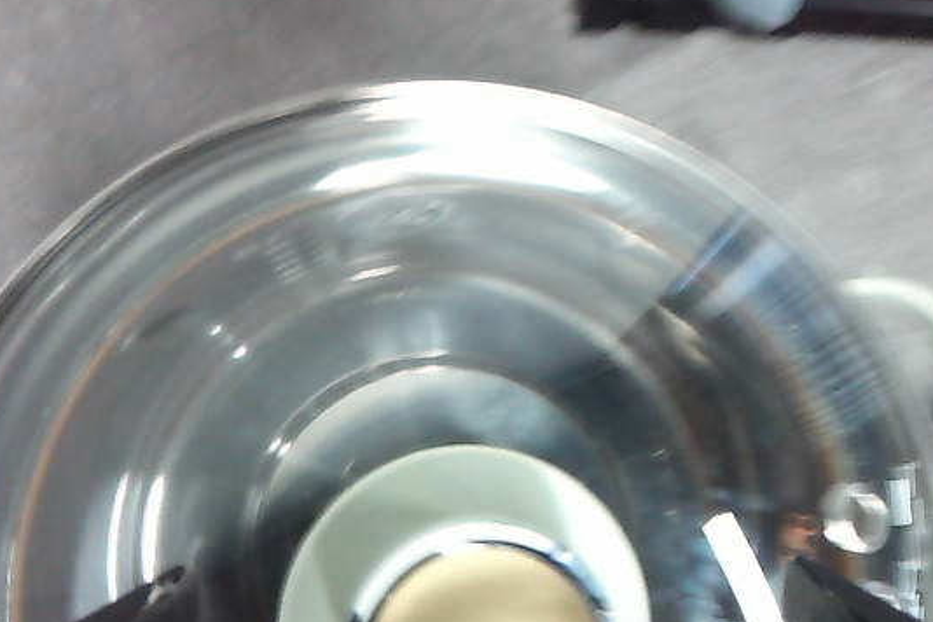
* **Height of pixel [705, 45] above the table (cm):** 0.0
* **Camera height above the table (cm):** 32.5
